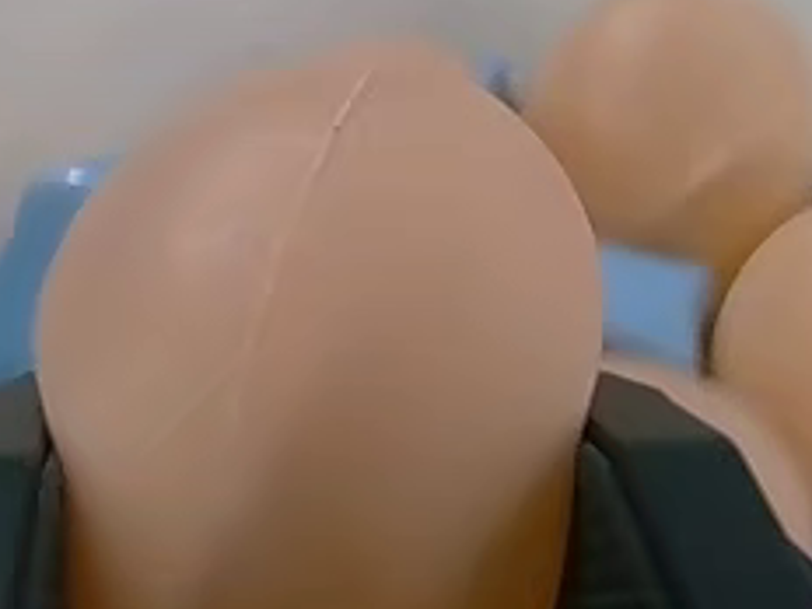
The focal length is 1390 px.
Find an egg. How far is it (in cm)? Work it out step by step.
Pixel: (320, 320)
Opposite edges: (62, 455), (590, 391)
Span in the image = sqrt((590 - 62)**2 + (455 - 391)**2) = 532 px
True span ~ 3.1 cm
Distance = focal length * true span / span in the image = 1390 * 3.1 / 532 = 8.1 cm
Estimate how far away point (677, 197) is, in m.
0.19
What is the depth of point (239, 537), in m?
0.07
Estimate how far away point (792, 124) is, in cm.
19.0
